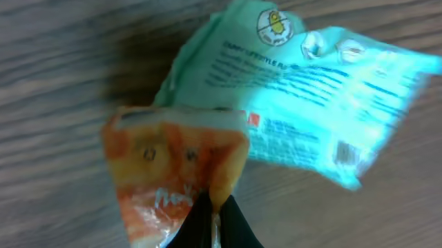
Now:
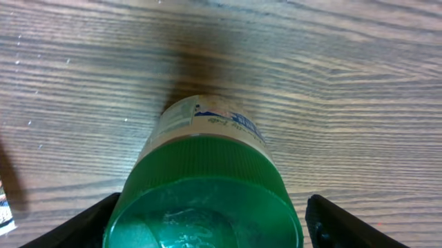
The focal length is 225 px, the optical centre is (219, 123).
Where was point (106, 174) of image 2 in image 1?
out of view
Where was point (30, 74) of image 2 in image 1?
out of view
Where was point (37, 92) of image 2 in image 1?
out of view
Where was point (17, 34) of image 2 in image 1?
out of view
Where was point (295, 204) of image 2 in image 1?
out of view
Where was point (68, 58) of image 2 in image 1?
out of view
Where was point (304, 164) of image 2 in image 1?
out of view
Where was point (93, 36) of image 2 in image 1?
out of view
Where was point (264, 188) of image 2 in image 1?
moved
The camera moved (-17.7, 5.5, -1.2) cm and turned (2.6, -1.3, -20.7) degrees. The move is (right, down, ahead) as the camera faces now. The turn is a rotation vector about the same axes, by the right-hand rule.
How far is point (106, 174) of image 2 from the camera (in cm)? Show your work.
Same point in image 1: out of view, so can't triangulate
Estimated depth ≈ 15.7 cm
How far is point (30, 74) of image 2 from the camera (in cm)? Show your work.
Same point in image 1: out of view, so can't triangulate
Estimated depth ≈ 12.8 cm
